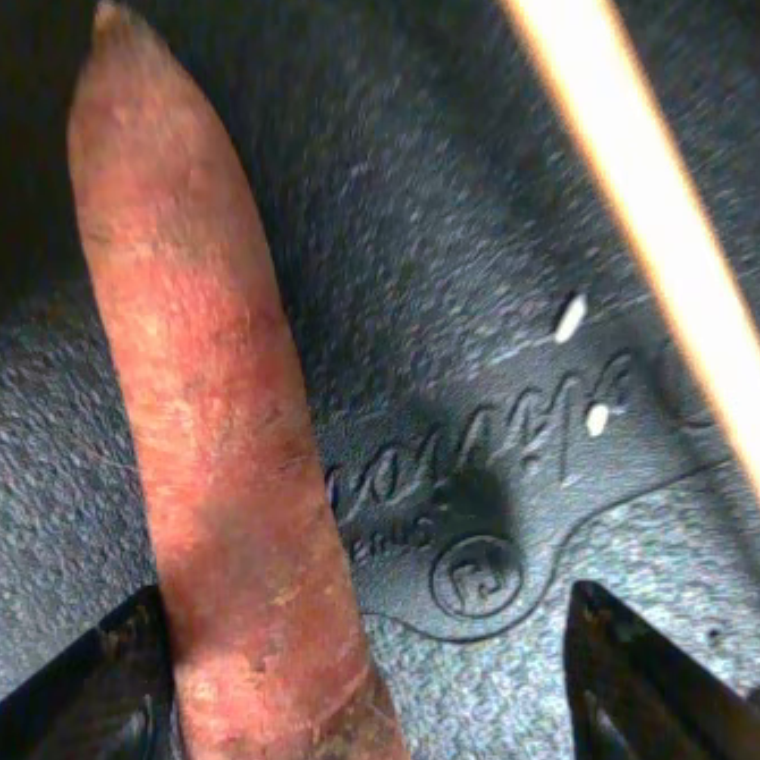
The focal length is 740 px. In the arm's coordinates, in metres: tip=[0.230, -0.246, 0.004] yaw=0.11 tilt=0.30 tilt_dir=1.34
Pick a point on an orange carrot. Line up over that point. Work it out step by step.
Orange carrot: pixel (216, 407)
Spot straight below the gripper: (368, 623)
Error right in the picture ≈ -0.019 m
Error up in the picture ≈ 0.030 m
Picture right, in the arm's axes = (cos(yaw), sin(yaw)) = (cos(0.11), sin(0.11)) = (0.994, 0.110)
Picture up, in the arm's axes = (-sin(yaw), cos(yaw)) = (-0.110, 0.994)
Move = error right · picture right + error up · picture up = -0.019 · (0.994, 0.110) + 0.030 · (-0.110, 0.994) = (-0.022, 0.028) m
New position = tip + move = (0.230, -0.246) + (-0.022, 0.028) = (0.208, -0.218) m
Distance to move = √((-0.022)² + 0.028²) = 0.036 m
Lined up before the move (within 0.02 m)? 0.036 ≥ 0.02, so no
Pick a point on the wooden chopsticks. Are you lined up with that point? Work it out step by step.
Wooden chopsticks: pixel (693, 293)
Spot straight below the gripper: (368, 623)
Error right in the picture ≈ 0.032 m
Error up in the picture ≈ 0.044 m
Picture right, in the arm's axes = (cos(yaw), sin(yaw)) = (cos(0.11), sin(0.11)) = (0.994, 0.110)
Picture up, in the arm's axes = (-sin(yaw), cos(yaw)) = (-0.110, 0.994)
Move = error right · picture right + error up · picture up = 0.032 · (0.994, 0.110) + 0.044 · (-0.110, 0.994) = (0.027, 0.047) m
New position = tip + move = (0.230, -0.246) + (0.027, 0.047) = (0.257, -0.199) m
Distance to move = √(0.027² + 0.047²) = 0.054 m
Lined up (within 0.02 m)? 0.054 ≥ 0.02, so no
